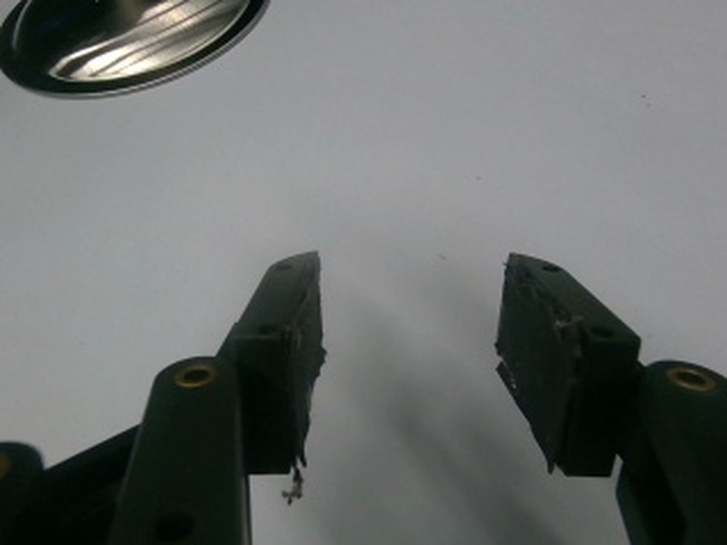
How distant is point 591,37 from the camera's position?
21.7 cm

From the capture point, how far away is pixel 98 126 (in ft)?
0.711

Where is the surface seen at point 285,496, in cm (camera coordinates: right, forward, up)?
(-2.0, 12.8, -5.8)

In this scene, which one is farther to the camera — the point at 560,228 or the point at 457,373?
the point at 560,228

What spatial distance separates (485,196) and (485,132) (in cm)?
3.2

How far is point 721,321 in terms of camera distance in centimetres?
14.2

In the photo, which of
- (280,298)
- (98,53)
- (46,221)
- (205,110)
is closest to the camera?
(280,298)

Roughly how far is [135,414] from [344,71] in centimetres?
16.3

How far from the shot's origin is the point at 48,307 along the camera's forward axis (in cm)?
16.7

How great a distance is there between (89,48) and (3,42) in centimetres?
5.5

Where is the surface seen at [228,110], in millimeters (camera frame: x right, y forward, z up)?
(-59, 214, 71)

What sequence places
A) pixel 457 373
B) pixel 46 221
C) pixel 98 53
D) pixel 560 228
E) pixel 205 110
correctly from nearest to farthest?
pixel 457 373 < pixel 560 228 < pixel 46 221 < pixel 205 110 < pixel 98 53

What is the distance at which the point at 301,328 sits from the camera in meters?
0.082

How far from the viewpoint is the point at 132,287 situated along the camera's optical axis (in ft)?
0.552

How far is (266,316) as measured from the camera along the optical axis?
7.8 cm

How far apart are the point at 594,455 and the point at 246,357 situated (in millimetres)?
55

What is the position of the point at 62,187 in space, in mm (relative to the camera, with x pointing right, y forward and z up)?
(-122, 198, 34)

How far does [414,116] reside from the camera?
0.657 feet

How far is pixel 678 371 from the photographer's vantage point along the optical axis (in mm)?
70

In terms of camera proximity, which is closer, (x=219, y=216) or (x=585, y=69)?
(x=219, y=216)

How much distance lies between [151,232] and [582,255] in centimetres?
15.0

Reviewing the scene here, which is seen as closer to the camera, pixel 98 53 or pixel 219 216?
pixel 219 216

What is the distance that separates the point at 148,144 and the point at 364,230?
4.15 inches
